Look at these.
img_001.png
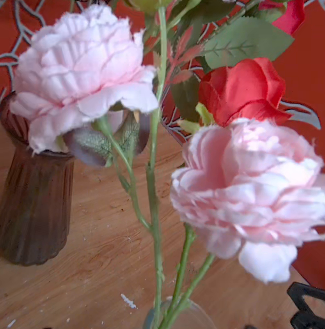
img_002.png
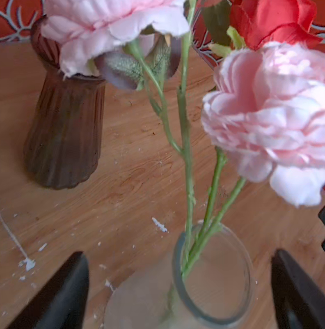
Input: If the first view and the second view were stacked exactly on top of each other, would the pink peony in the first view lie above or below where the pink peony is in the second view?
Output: Below.
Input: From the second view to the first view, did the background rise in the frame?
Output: No.
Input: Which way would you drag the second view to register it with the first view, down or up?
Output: Down.
